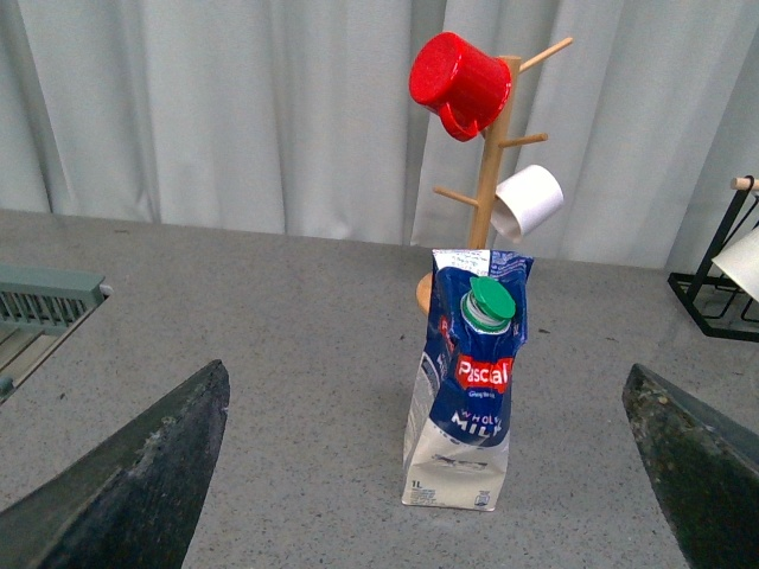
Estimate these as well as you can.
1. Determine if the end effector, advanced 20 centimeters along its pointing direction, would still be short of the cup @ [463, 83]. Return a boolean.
True
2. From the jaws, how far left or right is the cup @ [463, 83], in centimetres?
Right by 6.3 centimeters
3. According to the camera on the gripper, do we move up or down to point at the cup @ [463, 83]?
Up
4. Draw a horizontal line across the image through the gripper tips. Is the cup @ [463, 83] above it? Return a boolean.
True
